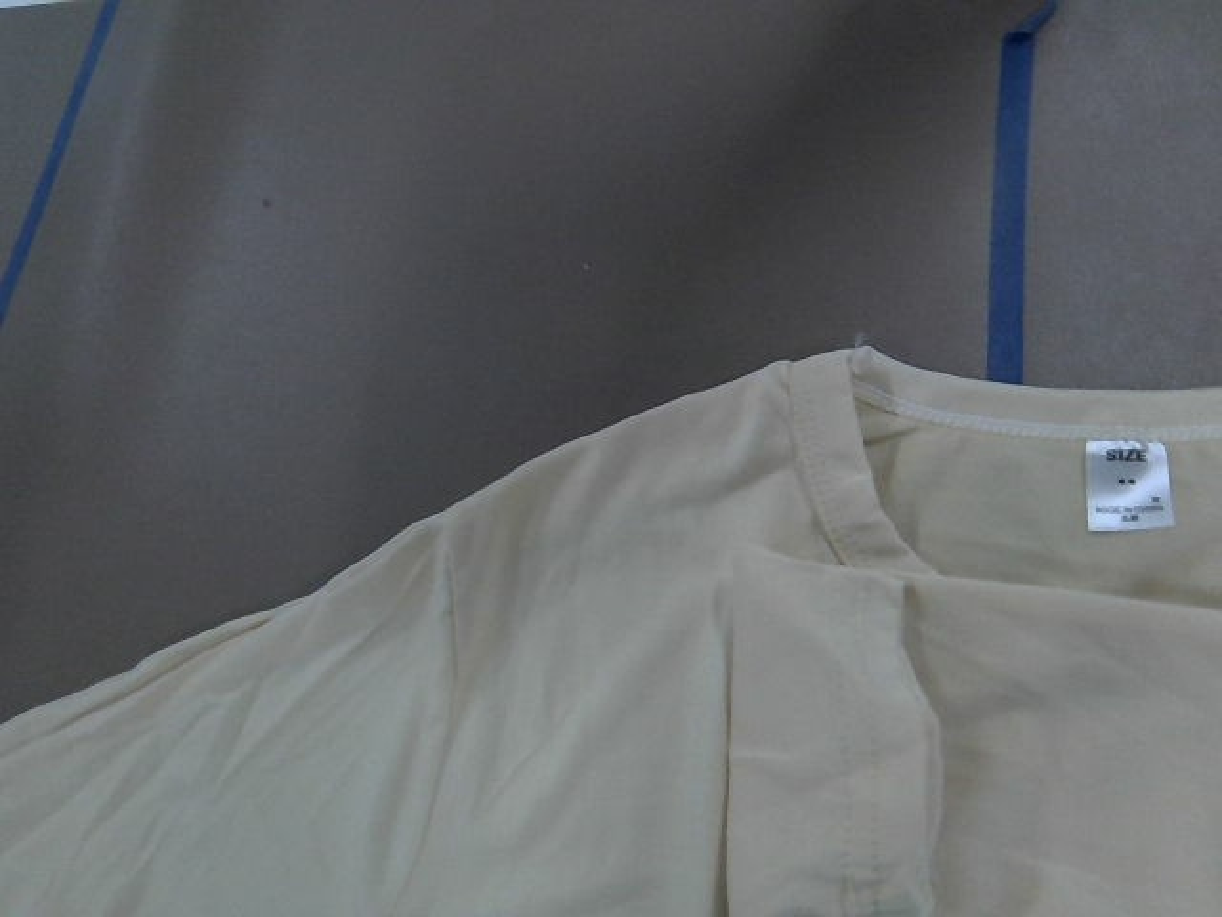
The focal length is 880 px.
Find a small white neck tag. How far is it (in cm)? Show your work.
Pixel: (1127, 469)
Endpoints: (1130, 442), (1130, 530)
Span in pixels = 530 - 442 = 88 px
True span: about 2.5 cm
Depth = focal length * true span / span in pixels = 880 * 2.5 / 88 = 25.0 cm
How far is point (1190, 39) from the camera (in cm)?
28.1
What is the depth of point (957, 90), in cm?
29.6
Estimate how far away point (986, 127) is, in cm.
28.9
